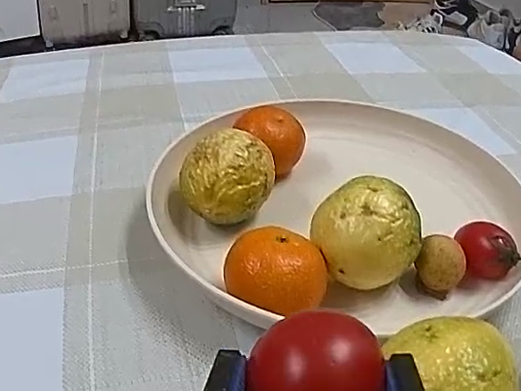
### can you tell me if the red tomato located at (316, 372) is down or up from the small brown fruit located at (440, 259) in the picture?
down

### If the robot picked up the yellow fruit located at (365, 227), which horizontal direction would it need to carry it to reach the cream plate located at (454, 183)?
right

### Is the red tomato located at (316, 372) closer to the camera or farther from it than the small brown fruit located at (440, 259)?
closer

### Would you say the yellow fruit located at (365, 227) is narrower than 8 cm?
yep

